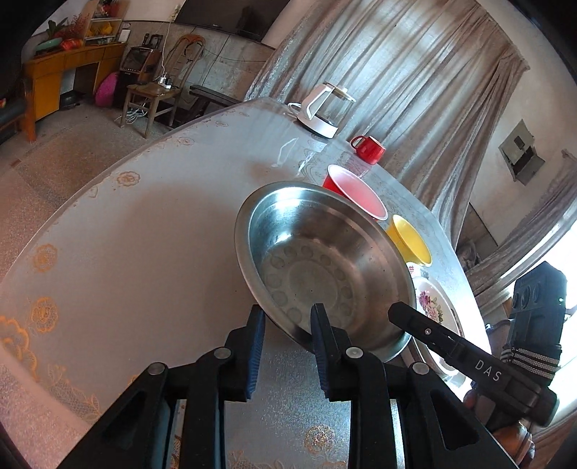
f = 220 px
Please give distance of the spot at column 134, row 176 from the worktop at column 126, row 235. 8.1 centimeters
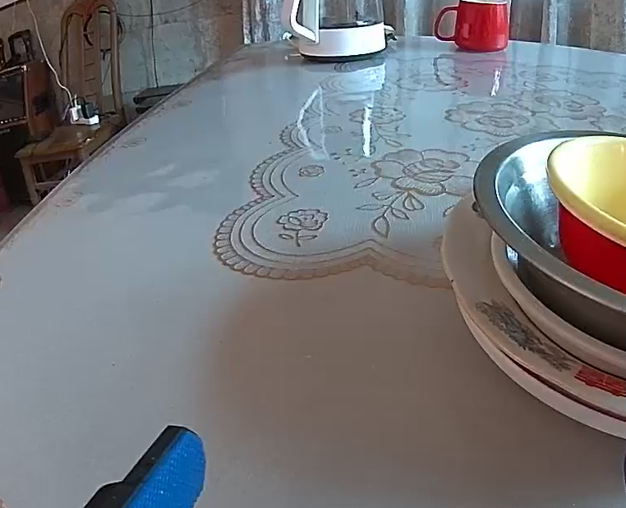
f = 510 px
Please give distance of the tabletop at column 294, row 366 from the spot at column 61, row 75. 245.5 centimeters
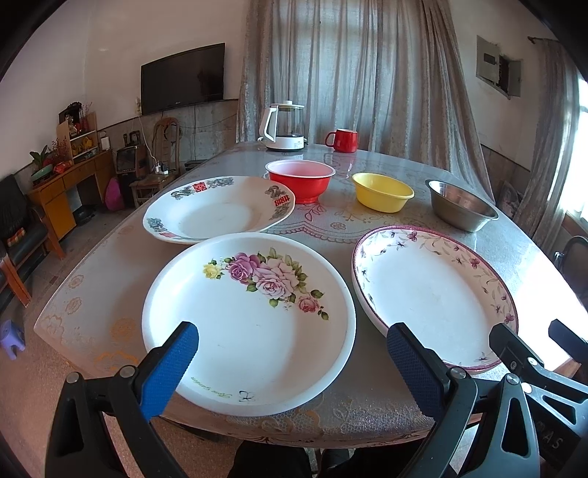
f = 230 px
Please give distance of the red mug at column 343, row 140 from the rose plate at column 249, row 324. 76.9 centimeters
